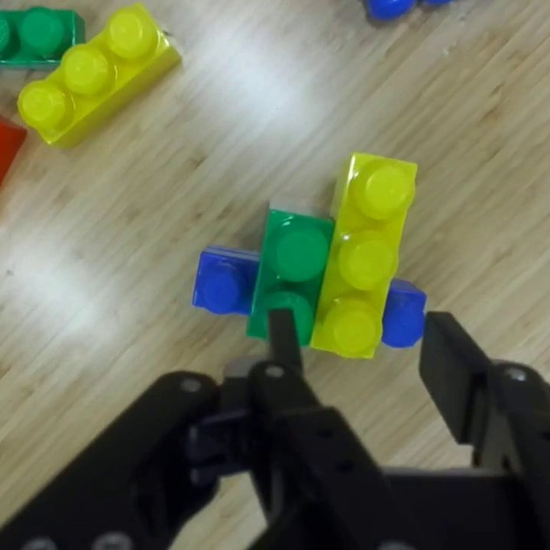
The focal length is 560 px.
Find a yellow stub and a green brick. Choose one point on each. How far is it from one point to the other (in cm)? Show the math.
Yellow stub: pixel (376, 182), depth ≈ 23.9 cm
Green brick: pixel (296, 234), depth ≈ 24.2 cm
Difference in the image plane ≈ 4.1 cm
Depth difference = 24.2 - 23.9 = 0.3 cm
Straight-line distance = √(difference in the image plane² + depth difference²) = √(4.1² + 0.3²) = 4.1 cm
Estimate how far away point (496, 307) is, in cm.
38.4
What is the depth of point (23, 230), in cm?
38.0
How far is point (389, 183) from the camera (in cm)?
23.9
